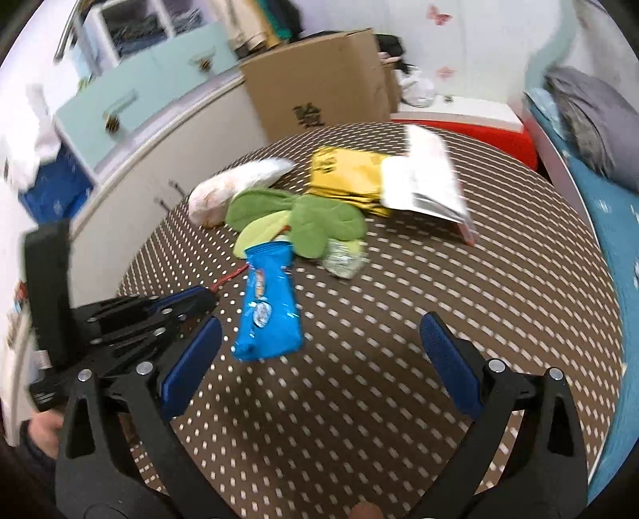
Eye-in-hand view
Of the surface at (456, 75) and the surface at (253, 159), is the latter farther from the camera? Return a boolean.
False

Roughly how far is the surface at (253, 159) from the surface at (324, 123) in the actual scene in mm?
My estimate is 560 mm.

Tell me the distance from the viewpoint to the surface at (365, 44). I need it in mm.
Maybe 619 mm.

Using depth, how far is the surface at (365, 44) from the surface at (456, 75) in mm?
Approximately 705 mm.

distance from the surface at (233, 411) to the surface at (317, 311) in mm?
95 mm

